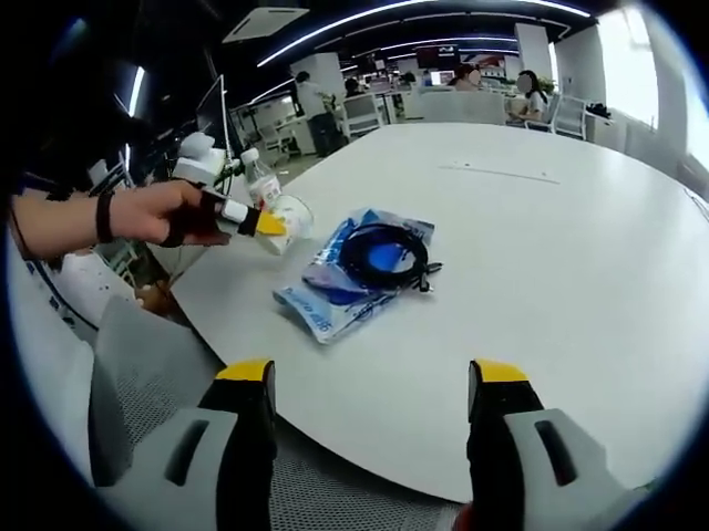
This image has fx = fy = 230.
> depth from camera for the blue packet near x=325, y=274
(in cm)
27.2 centimetres
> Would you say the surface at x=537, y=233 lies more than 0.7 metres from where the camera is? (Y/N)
N
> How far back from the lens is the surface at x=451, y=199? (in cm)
40.1 centimetres
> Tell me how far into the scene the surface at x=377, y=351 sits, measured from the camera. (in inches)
8.7 inches
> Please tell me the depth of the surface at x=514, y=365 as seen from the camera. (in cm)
16.9 centimetres
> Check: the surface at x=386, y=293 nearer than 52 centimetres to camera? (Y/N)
Y
